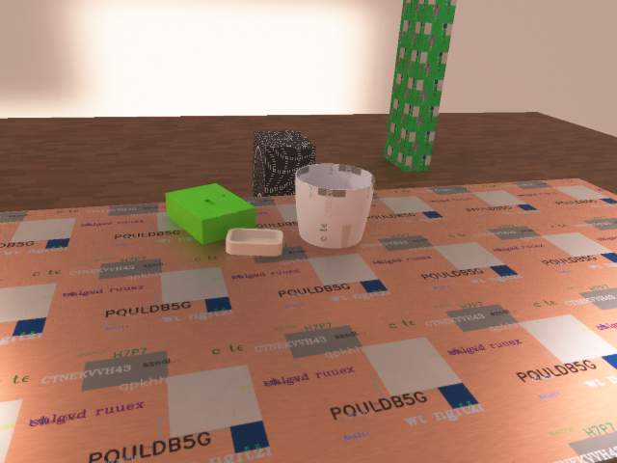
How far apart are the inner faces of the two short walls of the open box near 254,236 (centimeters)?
7.1 cm
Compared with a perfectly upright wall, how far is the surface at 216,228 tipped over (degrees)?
0°
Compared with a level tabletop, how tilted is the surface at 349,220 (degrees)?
83°
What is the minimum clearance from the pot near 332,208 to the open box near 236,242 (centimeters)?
3.3 cm
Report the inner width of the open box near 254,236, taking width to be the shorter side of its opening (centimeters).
4.0 cm
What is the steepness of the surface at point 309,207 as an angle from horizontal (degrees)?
85°
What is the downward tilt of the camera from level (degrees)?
25°
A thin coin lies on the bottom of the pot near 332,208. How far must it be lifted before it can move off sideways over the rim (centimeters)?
9.1 cm
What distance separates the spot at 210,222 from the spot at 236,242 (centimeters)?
5.6 cm
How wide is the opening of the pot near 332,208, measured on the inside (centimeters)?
11.9 cm
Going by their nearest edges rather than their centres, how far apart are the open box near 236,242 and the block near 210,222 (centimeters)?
0.9 cm
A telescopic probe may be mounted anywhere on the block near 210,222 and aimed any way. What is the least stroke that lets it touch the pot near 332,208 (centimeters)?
6.3 cm
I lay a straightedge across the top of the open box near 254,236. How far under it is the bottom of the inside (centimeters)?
1.3 cm
